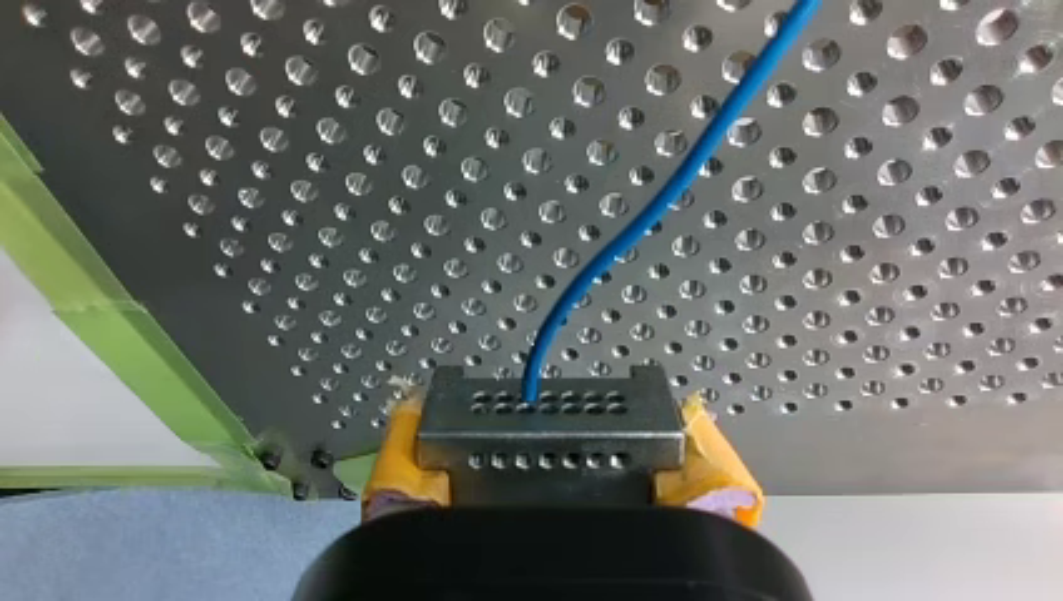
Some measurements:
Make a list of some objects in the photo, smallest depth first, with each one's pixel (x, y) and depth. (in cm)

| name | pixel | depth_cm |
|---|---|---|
| perforated metal plate | [319, 204] | 25.7 |
| green tape | [36, 231] | 28.3 |
| green tape | [354, 474] | 39.3 |
| blue cloth | [134, 544] | 49.3 |

